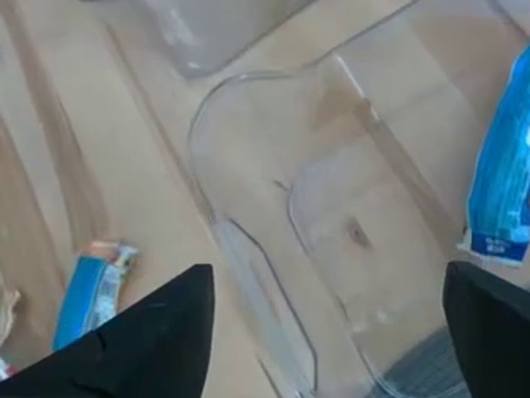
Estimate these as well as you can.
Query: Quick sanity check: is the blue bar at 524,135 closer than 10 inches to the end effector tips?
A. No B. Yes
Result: B
